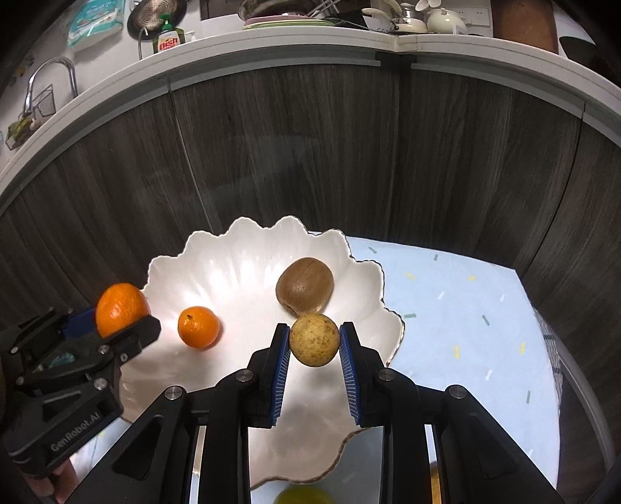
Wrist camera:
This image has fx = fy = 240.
### Pretend the robot grabs the small yellowish speckled round fruit seen at (x=313, y=336) and brings it to the smaller mandarin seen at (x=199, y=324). Does the gripper carry it left or right in the frame?
left

### For the smaller mandarin to end up at the kiwi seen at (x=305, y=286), does it shift right or left?
right

### Seen from the camera, does the kiwi have to move closer or farther to get over to the small yellowish speckled round fruit seen at (x=313, y=336)?
closer

### Based on the photo, is the kiwi narrow enough to grip with fingers that open to 10 centimeters?
yes

### Depth relative to the camera, the smaller mandarin vs the small yellowish speckled round fruit seen at (x=313, y=336): closer or farther?
farther

### Which way, closer to the camera or farther from it, must the small yellowish speckled round fruit seen at (x=313, y=336) be carried to arrive at the scalloped white bowl seen at (x=229, y=273)?
farther

